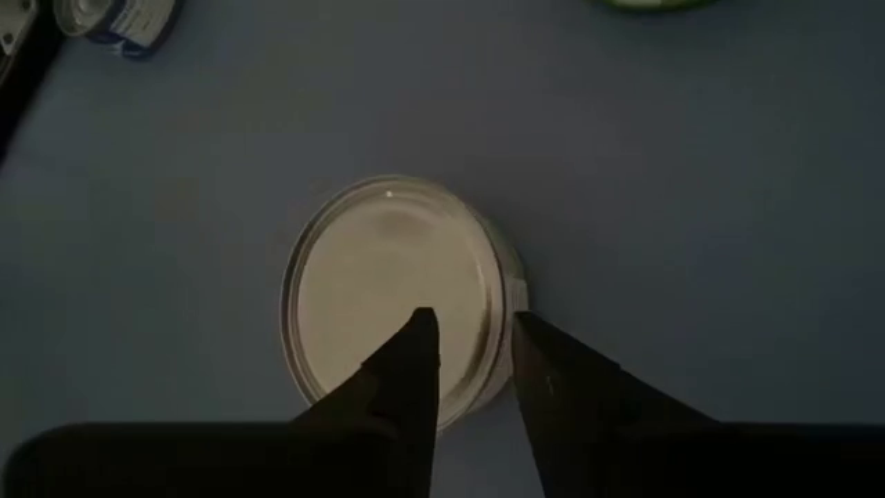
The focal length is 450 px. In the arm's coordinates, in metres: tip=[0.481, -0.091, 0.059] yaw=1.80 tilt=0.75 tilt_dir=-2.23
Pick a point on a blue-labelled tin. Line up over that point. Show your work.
Blue-labelled tin: at (127, 25)
Where the gripper would land: (549, 334)
Error right in the image ≈ -0.236 m
Error up in the image ≈ 0.186 m
Image right, in the arm's axes = (cos(yaw), sin(yaw)) = (cos(1.80), sin(1.80)) = (-0.227, 0.974)
Image up, in the arm's axes = (-sin(yaw), cos(yaw)) = (-0.974, -0.227)
Move = error right * image right + error up * image up = -0.236 * (-0.227, 0.974) + 0.186 * (-0.974, -0.227) = (-0.128, -0.272) m
New position = tip + move = (0.481, -0.091) + (-0.128, -0.272) = (0.353, -0.363) m
Distance to move = sqrt((-0.128)^2 + (-0.272)^2) = 0.301 m
Lined up to begin with (within 0.02 m)? 0.301 >= 0.02, so no
